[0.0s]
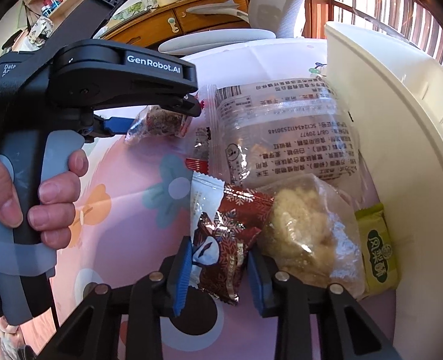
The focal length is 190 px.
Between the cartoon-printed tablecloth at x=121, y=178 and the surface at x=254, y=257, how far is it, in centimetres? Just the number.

17.8

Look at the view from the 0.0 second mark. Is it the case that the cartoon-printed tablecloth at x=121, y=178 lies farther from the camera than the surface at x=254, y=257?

yes

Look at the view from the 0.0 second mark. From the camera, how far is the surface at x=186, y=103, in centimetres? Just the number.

15.8

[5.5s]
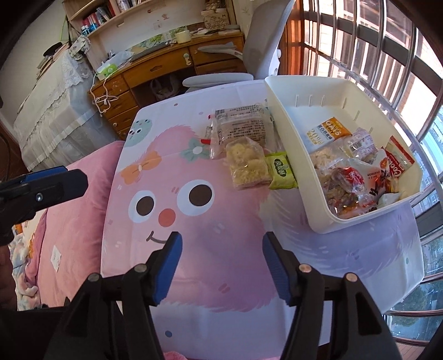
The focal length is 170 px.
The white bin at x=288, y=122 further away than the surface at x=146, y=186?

no

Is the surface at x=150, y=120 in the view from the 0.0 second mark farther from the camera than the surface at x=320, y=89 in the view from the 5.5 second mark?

no

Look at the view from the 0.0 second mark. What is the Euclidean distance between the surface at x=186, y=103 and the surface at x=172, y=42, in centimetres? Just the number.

27.1

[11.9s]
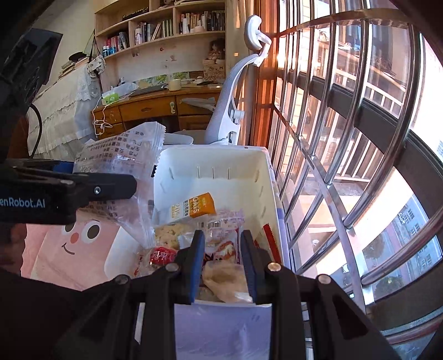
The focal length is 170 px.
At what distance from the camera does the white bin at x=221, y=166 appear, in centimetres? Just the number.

41.3

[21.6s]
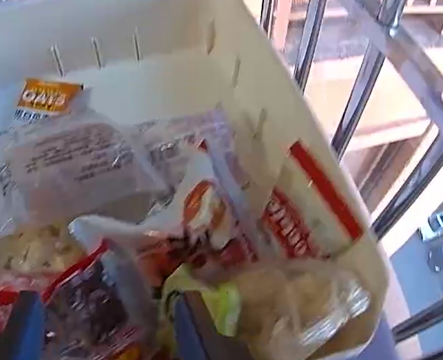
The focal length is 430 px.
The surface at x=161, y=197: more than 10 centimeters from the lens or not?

yes

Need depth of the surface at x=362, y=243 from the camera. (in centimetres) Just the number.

21.6

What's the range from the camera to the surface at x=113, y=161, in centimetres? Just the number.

25.2

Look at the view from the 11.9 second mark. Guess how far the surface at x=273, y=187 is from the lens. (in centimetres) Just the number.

29.7

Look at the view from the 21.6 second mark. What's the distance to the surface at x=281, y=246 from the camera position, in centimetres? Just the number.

27.4

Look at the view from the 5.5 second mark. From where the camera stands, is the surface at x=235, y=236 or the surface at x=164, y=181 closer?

surface at x=235, y=236

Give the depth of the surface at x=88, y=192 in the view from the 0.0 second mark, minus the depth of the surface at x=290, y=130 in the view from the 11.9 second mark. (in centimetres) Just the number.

-34.7

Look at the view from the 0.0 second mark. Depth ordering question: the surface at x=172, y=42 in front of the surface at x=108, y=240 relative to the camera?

no

